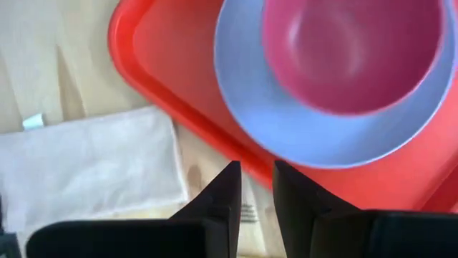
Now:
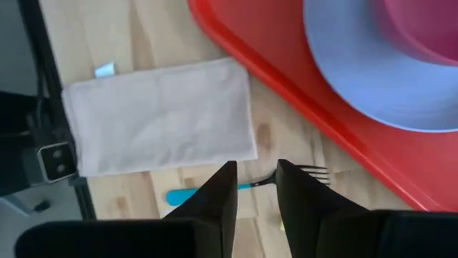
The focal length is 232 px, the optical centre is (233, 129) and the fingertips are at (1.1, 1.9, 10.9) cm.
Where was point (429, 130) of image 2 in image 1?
[334, 165]
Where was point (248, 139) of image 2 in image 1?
[177, 181]
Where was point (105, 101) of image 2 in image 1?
[33, 152]
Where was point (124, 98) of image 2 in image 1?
[53, 148]
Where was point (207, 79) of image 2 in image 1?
[134, 126]
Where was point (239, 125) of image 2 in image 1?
[169, 169]
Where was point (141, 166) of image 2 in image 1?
[73, 215]
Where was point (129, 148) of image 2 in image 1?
[59, 198]
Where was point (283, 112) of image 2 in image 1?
[210, 153]
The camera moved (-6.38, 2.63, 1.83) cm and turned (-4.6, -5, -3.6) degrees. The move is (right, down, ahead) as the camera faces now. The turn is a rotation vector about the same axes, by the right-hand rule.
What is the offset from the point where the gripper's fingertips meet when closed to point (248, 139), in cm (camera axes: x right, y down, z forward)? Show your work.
Match in image 1: (177, 181)
Lens distortion: small
Corrected for the turn = (177, 181) rotated by (4.6, 5, 3.6) degrees = (196, 158)
Shift in x = 196 − 248 = -52 px
Pixels from centre = 196 − 233 = -37 px
Depth = (focal length × move right − pixels from centre × move ahead) ÷ shift = (232 × (-6.38) − (-37) × 1.83) ÷ (-52) = (-1480.16 − (-67.71)) ÷ (-52) = -1412.45 ÷ (-52) = 27.2 cm
Right of the camera = (x − centre x) × depth ÷ focal length = (248 − 233) × 27.2 ÷ 232 = 1.8 cm
Down from the camera = (y − centre y) × depth ÷ focal length = (139 − 129) × 27.2 ÷ 232 = 1.2 cm
Offset = (right, down, depth) − fingertips = (1.8, 1.2, 27.2) − (1.1, 1.9, 10.9) = (0.7, -0.7, 16.3) cm
Is that point where the fingertips would close? no
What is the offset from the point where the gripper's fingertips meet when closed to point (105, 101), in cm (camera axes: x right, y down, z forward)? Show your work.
Match in image 1: (33, 152)
Lens distortion: small
Corrected for the turn = (33, 152) rotated by (4.6, 5, 3.6) degrees = (66, 121)
Shift in x = 66 − 105 = -39 px
Pixels from centre = 66 − 233 = -167 px
Depth = (focal length × move right − pixels from centre × move ahead) ÷ shift = (232 × (-6.38) − (-167) × 1.83) ÷ (-39) = (-1480.16 − (-305.61)) ÷ (-39) = -1174.55 ÷ (-39) = 30.1 cm
Right of the camera ≈ -16.8 cm
Down from the camera ≈ -3.7 cm
Offset = (right, down, depth) − fingertips = (-16.8, -3.7, 30.1) − (1.1, 1.9, 10.9) = (-17.9, -5.6, 19.2) cm
Is that point where the fingertips would close? no
